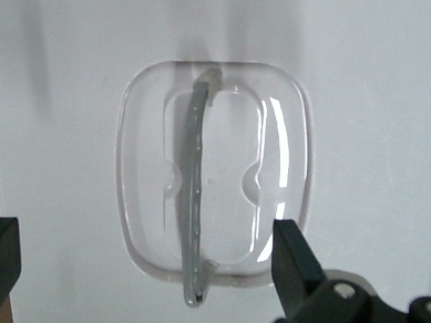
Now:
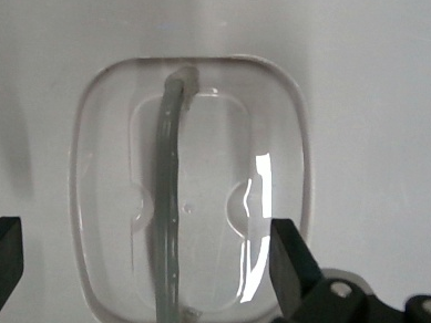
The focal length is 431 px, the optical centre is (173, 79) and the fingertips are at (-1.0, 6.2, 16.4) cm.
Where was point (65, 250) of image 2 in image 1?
[111, 209]
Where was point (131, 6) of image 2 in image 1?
[168, 19]
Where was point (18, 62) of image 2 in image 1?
[76, 62]
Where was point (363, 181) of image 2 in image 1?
[357, 166]
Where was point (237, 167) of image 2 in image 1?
[251, 150]
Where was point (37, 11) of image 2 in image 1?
[92, 23]
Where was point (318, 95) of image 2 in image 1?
[321, 96]
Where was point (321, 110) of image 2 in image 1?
[323, 107]
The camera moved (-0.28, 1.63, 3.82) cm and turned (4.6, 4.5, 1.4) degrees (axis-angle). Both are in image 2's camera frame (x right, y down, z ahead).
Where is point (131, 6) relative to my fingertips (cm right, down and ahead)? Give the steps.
In image 1: (168, 19)
Lens distortion: small
Without the rotation = (168, 19) rotated by (-4.6, -4.5, -1.4) degrees = (133, 54)
Parallax in y = 54 - 6 = 48 px
Pixels from centre = 54 - 79 = -25 px
Depth = (focal length · move down - pixels from centre · move ahead) / parallax = (431 · 1.63 - (-25) · 3.82) / 48 = (702.53 - (-95.5)) / 48 = 798.03 / 48 = 16.6 cm
Right of the camera = (x - centre x) · depth / focal length = (131 - 173) · 16.6 / 431 = -1.6 cm
Down from the camera = (y - centre y) · depth / focal length = (6 - 79) · 16.6 / 431 = -2.8 cm
Offset = (right, down, depth) - fingertips = (-1.6, -2.8, 16.6) - (-1.0, 6.2, 16.4) = (-0.6, -9.0, 0.2) cm
Between the fingers? no
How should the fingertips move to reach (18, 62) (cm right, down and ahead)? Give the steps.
In image 1: (76, 62)
Lens distortion: small
Without the rotation = (76, 62) rotated by (-4.6, -4.5, -1.4) degrees = (40, 99)
Parallax in y = 99 - 62 = 37 px
Pixels from centre = 99 - 79 = 20 px
Depth = (focal length · move down - pixels from centre · move ahead) / parallax = (431 · 1.63 - 20 · 3.82) / 37 = (702.53 - 76.4) / 37 = 626.13 / 37 = 16.9 cm
Right of the camera = (x - centre x) · depth / focal length = (18 - 173) · 16.9 / 431 = -6.1 cm
Down from the camera = (y - centre y) · depth / focal length = (62 - 79) · 16.9 / 431 = -0.7 cm
Offset = (right, down, depth) - fingertips = (-6.1, -0.7, 16.9) - (-1.0, 6.2, 16.4) = (-5.1, -6.9, 0.5) cm
Between the fingers? no
